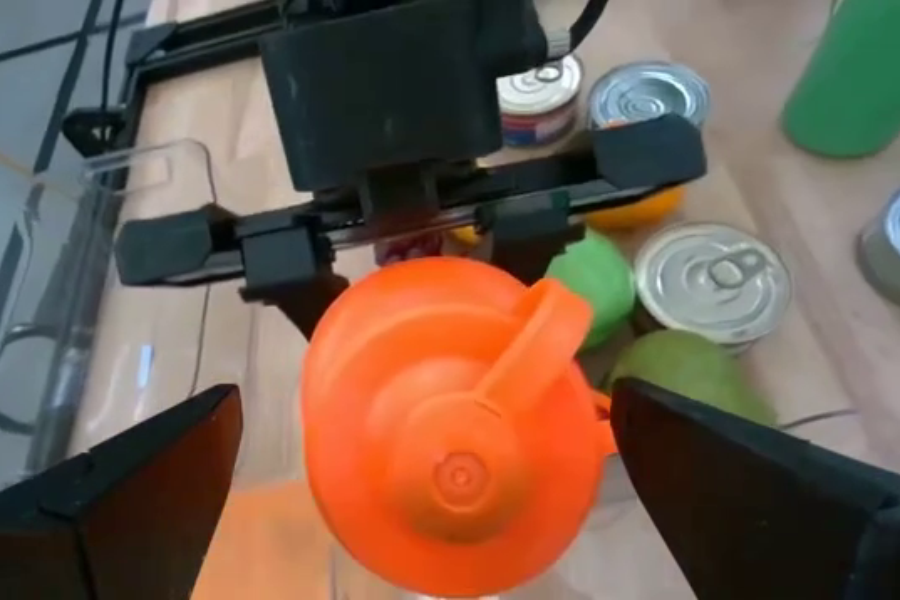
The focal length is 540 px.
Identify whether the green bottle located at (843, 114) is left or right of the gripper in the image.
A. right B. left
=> A. right
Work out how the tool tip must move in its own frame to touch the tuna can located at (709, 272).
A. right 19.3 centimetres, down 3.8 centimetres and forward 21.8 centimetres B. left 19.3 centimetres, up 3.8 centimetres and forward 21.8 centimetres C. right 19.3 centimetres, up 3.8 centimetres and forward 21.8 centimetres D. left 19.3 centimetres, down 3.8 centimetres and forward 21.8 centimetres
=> A. right 19.3 centimetres, down 3.8 centimetres and forward 21.8 centimetres
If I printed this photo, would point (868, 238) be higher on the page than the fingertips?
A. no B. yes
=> B. yes
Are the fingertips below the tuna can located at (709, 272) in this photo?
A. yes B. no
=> A. yes
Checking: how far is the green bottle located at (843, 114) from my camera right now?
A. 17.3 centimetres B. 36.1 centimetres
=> B. 36.1 centimetres
